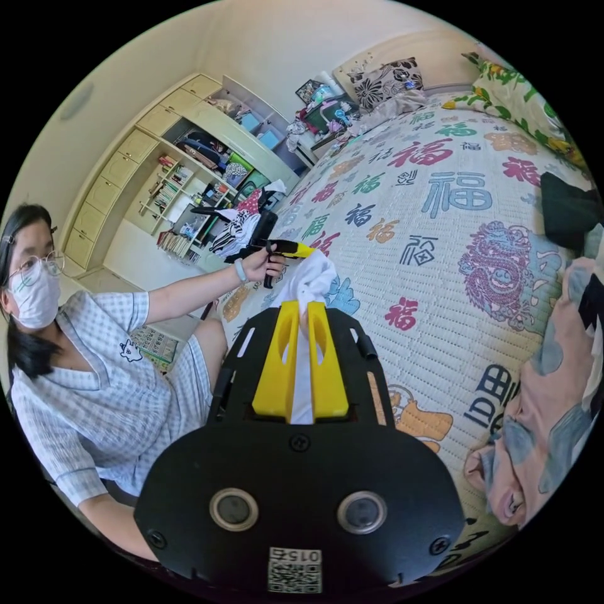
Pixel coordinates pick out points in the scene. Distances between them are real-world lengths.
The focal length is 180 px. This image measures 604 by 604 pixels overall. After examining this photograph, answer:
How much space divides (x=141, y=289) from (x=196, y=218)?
138.0 centimetres

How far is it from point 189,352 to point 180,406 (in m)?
0.208

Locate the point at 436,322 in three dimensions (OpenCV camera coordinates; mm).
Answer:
(153, 19, 164)

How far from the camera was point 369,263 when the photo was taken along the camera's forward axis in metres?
0.274

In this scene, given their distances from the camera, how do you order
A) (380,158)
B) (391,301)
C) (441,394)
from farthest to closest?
(380,158)
(391,301)
(441,394)

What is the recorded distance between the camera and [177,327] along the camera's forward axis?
6.558 feet

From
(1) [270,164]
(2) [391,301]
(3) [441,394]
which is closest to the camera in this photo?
(3) [441,394]

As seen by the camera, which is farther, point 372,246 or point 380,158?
point 380,158

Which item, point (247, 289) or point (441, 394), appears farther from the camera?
point (247, 289)

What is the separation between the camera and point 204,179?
6.022ft

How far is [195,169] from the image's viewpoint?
1655mm

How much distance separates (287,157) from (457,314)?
9.268ft

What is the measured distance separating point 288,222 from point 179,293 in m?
0.465

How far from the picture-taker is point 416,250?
21.7 cm

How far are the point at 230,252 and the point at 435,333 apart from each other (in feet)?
2.704

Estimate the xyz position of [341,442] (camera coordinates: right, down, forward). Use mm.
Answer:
(12, 41, 44)

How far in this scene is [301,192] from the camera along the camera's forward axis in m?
0.796

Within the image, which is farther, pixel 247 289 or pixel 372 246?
pixel 247 289

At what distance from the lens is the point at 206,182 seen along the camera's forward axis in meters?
1.895

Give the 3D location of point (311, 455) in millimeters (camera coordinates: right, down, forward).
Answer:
(3, 43, 41)

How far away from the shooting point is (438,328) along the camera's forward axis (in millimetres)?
160

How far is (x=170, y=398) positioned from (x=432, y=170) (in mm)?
829

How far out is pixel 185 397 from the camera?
1.349 ft
